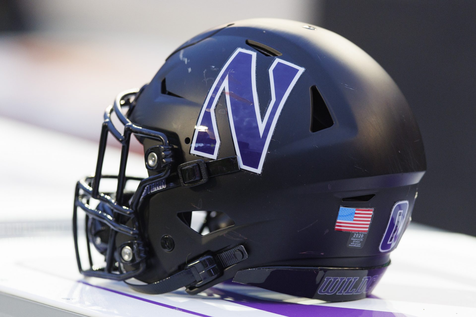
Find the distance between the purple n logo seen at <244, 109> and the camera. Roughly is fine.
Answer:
0.60m.
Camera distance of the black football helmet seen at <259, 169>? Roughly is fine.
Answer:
0.59m.
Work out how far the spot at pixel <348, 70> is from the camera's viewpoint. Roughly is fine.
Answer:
0.61m.
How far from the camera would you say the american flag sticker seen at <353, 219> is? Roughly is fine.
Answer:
0.60m.
